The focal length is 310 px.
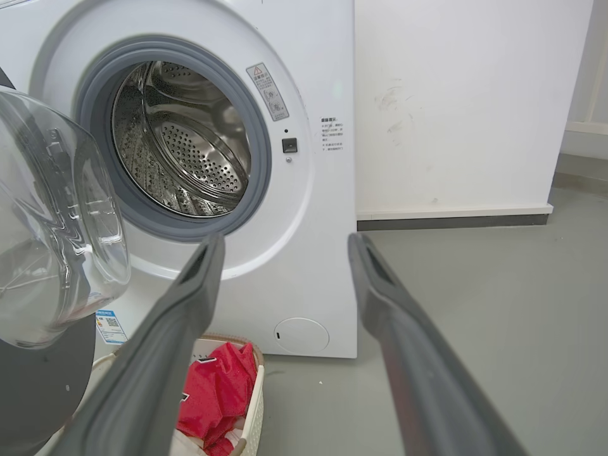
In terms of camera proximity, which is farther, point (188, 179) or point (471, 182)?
point (471, 182)

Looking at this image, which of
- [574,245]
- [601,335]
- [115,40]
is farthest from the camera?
[574,245]

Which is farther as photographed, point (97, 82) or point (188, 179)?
point (188, 179)

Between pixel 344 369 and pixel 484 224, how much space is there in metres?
0.767

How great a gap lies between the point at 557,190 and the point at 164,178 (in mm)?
1491

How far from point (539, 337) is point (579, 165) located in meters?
1.016

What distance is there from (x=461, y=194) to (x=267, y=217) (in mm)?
809

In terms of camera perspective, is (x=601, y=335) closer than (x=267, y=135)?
No

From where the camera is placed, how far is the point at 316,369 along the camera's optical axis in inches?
27.01

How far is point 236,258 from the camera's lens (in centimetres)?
58.4

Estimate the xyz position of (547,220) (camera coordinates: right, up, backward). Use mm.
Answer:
(840, 26, -1124)

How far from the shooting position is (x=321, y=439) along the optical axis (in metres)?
0.560

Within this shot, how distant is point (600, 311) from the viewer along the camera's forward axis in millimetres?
758

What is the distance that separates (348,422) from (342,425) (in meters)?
0.011

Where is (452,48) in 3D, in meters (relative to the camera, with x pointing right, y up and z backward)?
(0.412, 0.502, -0.886)

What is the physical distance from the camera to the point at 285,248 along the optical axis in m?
0.544

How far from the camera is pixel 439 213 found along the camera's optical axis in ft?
3.654

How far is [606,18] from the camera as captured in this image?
43.60 inches

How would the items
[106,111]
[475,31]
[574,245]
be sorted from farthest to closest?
[574,245] → [475,31] → [106,111]

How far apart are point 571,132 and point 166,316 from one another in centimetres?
172.4

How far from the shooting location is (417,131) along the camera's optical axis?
1003mm

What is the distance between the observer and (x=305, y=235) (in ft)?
1.731

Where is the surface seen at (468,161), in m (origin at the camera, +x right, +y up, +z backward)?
(0.521, 0.214, -1.030)
